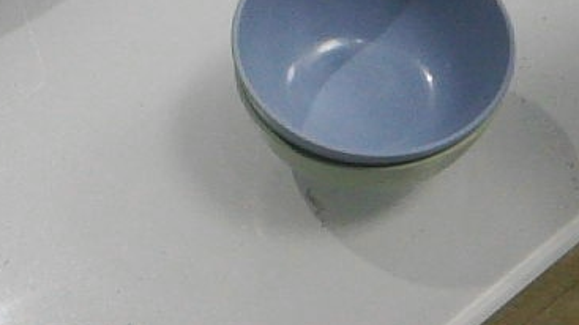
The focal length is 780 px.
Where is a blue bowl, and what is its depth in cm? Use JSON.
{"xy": [374, 44], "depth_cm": 43.0}
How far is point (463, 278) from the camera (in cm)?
37.9
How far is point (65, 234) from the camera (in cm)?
40.5
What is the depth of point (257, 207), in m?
0.406
